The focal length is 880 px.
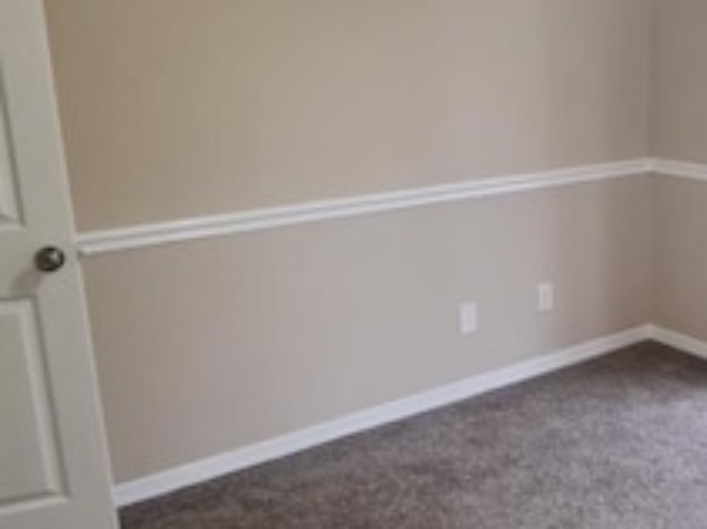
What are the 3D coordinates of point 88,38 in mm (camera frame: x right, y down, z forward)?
(-692, -642, 2778)

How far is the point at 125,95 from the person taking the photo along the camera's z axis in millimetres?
2855

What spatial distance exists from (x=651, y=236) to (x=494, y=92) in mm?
1115

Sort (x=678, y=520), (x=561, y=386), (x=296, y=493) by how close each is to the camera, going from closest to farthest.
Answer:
(x=678, y=520), (x=296, y=493), (x=561, y=386)

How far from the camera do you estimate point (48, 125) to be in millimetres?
2522

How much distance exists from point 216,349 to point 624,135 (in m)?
1.91

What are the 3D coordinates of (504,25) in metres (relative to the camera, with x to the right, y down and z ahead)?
(0.59, -0.93, 3.37)

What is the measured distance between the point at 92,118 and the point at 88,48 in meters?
0.20

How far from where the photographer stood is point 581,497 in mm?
2759

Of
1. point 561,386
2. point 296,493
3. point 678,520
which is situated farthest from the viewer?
point 561,386

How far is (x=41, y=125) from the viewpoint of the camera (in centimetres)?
252

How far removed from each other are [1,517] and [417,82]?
1815 millimetres

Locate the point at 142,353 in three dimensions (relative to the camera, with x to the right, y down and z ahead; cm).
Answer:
(-60, 27, 305)

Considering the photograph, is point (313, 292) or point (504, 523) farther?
point (313, 292)

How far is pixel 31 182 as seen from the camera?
255cm

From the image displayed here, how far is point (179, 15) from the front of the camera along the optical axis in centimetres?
285

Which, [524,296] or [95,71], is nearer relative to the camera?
[95,71]

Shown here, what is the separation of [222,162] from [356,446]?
111cm

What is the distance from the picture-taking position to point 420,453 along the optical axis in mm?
3206

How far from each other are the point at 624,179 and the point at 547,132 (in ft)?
1.62

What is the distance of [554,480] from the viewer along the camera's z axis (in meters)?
2.88

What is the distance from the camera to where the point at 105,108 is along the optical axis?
2.84 metres

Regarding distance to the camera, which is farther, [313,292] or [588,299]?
[588,299]
